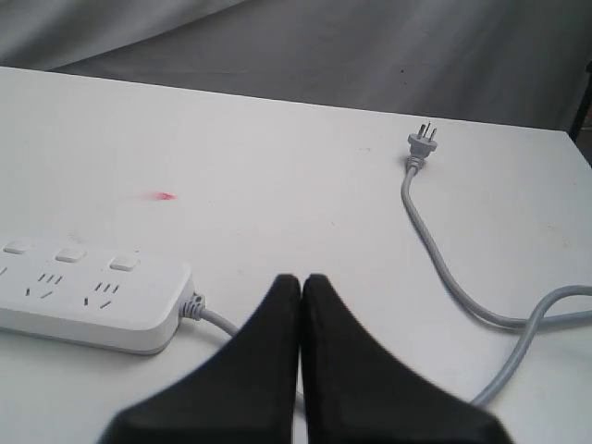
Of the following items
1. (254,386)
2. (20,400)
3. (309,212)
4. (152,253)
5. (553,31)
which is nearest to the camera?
(254,386)

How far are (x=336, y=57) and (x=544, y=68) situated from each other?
0.506 meters

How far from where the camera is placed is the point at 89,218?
0.423 meters

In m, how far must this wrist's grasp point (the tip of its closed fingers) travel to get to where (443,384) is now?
0.221

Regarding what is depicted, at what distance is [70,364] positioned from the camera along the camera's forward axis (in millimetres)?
295

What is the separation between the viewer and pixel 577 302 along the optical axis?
0.370m

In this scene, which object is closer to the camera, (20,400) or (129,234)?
(20,400)

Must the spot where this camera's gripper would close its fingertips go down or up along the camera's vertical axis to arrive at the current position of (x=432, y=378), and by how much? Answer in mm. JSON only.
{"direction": "down", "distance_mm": 82}

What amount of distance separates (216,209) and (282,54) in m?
0.821

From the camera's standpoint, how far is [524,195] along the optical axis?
0.498 meters

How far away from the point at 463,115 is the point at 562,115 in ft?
0.788

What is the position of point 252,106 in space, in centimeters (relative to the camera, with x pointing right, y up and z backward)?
(-6.1, 13.9, -66.1)

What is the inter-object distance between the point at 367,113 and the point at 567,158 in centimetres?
26.3

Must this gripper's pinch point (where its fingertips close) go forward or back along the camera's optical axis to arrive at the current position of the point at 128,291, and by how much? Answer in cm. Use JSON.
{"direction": "forward", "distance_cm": 18.4}

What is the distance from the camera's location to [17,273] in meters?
0.315

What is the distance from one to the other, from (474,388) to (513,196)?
264 millimetres

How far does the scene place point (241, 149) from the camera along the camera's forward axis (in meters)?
0.552

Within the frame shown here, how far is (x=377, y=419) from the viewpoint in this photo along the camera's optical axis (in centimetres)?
5.5

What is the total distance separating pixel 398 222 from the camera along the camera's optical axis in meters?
0.445

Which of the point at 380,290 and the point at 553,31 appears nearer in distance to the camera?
the point at 380,290

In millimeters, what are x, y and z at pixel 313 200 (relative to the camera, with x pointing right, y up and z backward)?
(19, 3, -468)

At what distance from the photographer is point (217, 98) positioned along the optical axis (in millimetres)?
680

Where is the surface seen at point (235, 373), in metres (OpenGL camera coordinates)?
(-0.009, -0.026, -0.070)

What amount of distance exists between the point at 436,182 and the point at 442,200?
3.6 cm

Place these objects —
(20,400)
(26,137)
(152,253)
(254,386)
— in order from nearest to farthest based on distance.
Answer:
(254,386)
(20,400)
(152,253)
(26,137)

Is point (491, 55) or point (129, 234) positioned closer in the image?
point (129, 234)

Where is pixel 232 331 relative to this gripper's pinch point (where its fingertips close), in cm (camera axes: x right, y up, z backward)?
(-4.4, -5.4, -19.2)
